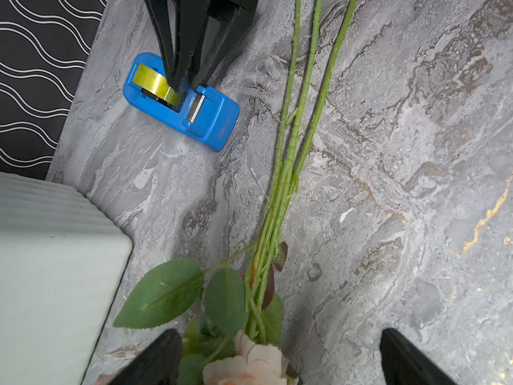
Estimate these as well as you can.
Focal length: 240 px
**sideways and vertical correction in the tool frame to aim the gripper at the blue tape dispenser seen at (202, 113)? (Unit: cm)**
Left 7.1 cm / up 5.8 cm

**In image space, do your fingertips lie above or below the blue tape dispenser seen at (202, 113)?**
Below

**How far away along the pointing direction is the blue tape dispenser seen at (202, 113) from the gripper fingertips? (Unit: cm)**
15.3 cm

